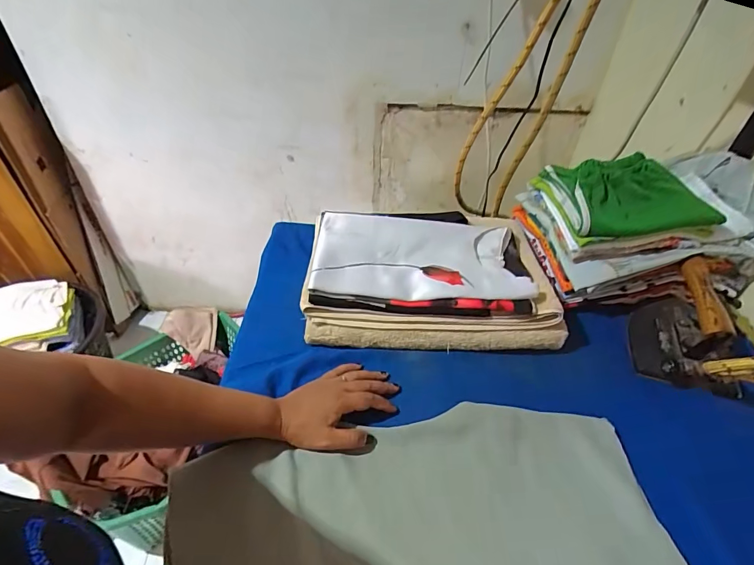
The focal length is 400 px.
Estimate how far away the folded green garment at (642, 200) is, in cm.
65.7
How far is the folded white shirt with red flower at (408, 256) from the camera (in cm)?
64.3
